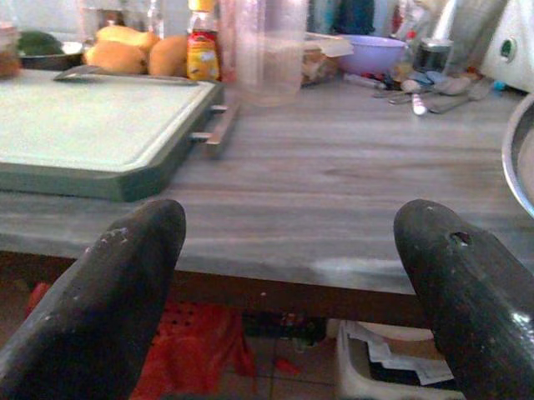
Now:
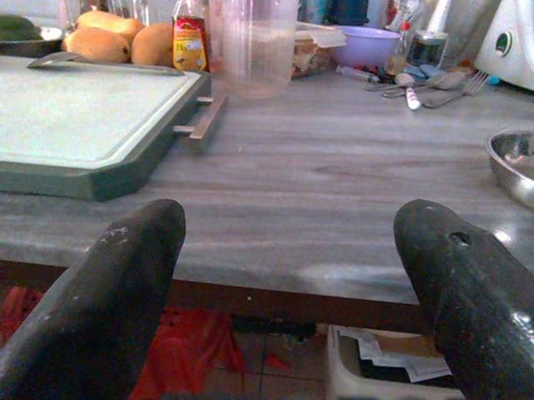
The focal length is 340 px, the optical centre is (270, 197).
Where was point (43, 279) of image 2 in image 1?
hidden
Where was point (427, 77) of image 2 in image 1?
[433, 83]
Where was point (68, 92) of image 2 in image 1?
[92, 102]
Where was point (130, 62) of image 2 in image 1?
[147, 73]
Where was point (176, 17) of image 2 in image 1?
[191, 31]
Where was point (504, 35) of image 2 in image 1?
[508, 42]
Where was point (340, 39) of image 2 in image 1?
[347, 48]
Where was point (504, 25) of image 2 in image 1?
[508, 32]
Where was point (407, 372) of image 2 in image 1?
[417, 374]
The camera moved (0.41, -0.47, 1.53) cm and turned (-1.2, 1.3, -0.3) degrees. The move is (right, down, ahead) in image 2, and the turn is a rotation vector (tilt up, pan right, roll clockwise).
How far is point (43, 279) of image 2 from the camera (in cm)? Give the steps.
Same point in image 1: hidden, so can't triangulate
Depth by eye ≈ 18.5 cm
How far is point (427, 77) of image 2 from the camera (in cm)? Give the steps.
Same point in image 1: (433, 83)
Lens distortion: small
Corrected for the turn = (433, 83) rotated by (1.2, -1.3, 0.3) degrees = (425, 77)
Shift in x = 425 − 427 = -2 px, too small to triangulate
Depth by eye ≈ 54.8 cm
